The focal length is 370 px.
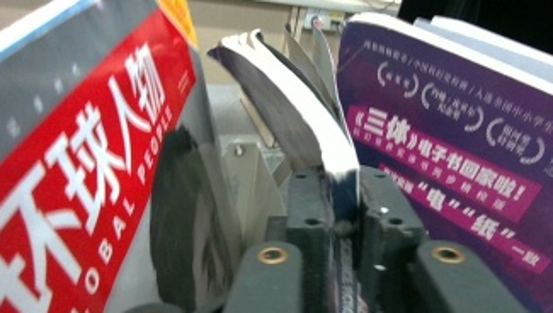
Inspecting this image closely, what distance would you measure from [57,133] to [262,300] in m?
0.054

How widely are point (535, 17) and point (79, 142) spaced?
1.265 meters

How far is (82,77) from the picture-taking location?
0.094 m

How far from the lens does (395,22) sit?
0.221 metres

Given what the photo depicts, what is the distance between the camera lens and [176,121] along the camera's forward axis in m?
0.196

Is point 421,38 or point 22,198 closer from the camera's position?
point 22,198

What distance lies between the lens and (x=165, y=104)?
18.6cm

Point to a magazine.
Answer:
[310, 128]

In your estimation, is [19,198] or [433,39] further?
[433,39]

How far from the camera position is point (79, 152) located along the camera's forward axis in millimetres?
86

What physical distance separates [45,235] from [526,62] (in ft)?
0.867

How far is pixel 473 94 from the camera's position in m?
0.188

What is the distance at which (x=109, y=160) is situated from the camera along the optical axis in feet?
0.328

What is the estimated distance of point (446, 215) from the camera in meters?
0.215

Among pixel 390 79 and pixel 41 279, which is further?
pixel 390 79

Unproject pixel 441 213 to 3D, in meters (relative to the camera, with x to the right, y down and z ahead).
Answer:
(0.101, 0.035, 0.217)

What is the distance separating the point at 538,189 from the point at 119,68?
0.192 meters

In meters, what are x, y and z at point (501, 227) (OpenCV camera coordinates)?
(0.122, 0.038, 0.189)
